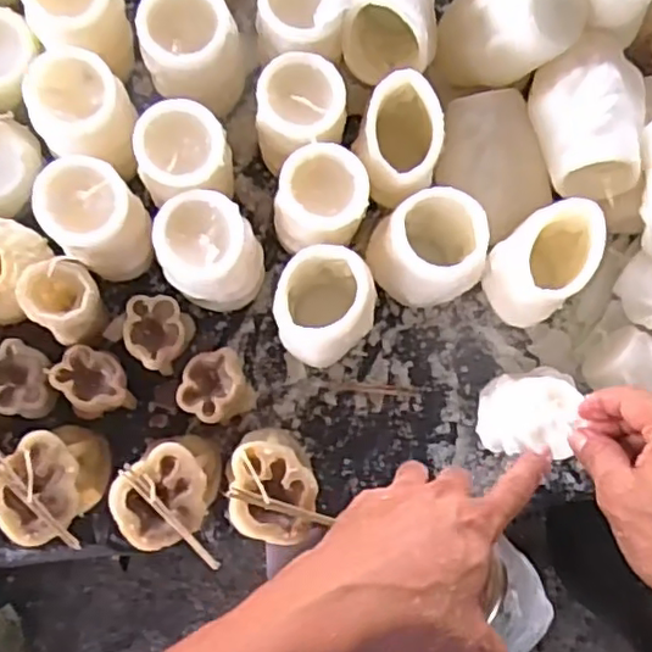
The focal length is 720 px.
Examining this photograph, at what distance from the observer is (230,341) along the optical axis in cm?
56.9

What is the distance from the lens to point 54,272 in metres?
0.476

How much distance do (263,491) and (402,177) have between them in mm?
231

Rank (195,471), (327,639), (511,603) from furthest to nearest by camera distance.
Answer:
(195,471) > (511,603) > (327,639)

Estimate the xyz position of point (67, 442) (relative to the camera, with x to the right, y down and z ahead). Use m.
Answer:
(-0.179, 0.081, 0.500)

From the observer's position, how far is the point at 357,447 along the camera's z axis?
0.559 meters

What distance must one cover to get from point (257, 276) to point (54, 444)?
0.183m

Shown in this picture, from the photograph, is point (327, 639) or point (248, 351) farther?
point (248, 351)

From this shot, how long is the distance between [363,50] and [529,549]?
3.095ft

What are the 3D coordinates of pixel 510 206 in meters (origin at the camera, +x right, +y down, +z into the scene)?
(0.143, -0.092, 0.557)

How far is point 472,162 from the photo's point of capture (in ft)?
1.819

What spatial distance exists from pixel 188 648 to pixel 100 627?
0.959 m

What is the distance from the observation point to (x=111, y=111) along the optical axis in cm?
48.5

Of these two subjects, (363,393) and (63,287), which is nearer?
(63,287)

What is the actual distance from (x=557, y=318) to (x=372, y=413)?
0.169m

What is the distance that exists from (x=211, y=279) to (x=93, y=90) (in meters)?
0.150

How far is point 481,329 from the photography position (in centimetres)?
57.4

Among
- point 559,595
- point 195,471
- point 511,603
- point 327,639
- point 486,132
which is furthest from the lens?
point 559,595

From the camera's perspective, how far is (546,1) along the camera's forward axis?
1.653ft

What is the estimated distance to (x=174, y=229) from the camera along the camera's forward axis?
1.562 ft

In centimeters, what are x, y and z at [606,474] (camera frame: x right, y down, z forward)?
(15.8, 8.4, 40.1)

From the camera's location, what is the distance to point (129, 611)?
116.5cm

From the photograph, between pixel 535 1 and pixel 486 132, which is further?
pixel 486 132
